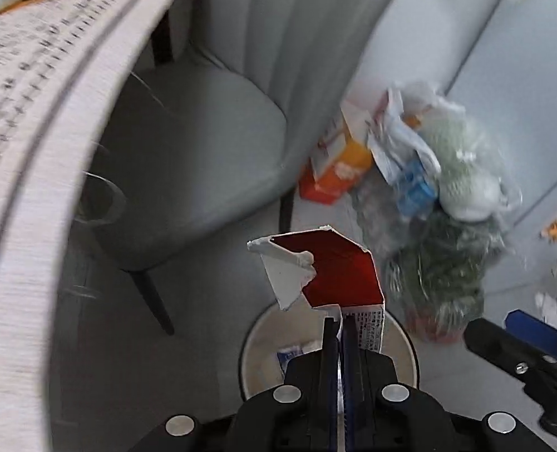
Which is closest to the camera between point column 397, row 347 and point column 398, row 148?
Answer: point column 397, row 347
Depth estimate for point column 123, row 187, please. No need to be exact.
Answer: 0.50 m
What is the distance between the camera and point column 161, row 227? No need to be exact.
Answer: 0.47 m
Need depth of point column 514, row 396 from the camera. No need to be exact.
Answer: 0.81 m
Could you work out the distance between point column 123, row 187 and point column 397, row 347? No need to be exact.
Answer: 0.48 m
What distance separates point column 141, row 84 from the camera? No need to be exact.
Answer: 0.63 m
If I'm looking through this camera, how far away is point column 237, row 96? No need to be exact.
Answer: 0.65 m
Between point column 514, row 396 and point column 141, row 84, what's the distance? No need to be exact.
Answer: 1.35 m
